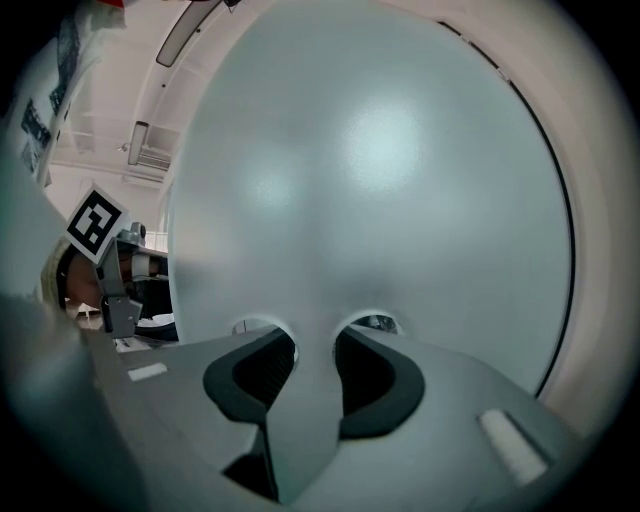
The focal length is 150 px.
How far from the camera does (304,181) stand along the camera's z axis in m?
0.103

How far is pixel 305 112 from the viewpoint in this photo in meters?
0.096

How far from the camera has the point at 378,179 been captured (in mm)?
99

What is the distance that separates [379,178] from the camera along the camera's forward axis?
9.9 centimetres
